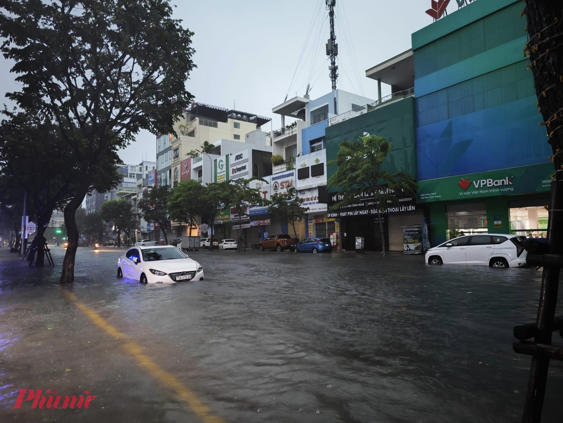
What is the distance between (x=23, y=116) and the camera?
2166 cm

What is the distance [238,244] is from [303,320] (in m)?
38.3

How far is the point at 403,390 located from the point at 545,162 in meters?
22.1

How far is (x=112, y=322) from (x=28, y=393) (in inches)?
121

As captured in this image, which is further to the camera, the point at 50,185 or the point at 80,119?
the point at 50,185

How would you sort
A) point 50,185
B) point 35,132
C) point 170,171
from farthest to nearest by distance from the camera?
1. point 170,171
2. point 50,185
3. point 35,132

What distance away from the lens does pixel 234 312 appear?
7.22 meters

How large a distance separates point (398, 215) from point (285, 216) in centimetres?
1146

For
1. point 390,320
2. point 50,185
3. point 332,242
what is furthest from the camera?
point 332,242

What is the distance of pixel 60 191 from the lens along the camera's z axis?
78.8 feet

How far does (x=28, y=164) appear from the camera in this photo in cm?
2292

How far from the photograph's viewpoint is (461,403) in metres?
3.21

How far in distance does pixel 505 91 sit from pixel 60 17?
2309 cm

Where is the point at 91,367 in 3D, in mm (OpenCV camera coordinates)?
(-2149, 1770, 4293)

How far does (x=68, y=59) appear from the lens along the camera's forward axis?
13.5 m

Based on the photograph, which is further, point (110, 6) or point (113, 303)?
point (110, 6)

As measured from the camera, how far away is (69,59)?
44.9 feet

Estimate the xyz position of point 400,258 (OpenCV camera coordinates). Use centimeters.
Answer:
(726, 285, 2317)

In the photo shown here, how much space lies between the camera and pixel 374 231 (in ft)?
106

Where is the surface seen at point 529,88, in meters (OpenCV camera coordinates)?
(14.09, -6.97, 21.53)

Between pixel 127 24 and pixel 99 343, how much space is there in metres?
12.1

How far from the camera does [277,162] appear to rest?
142 feet
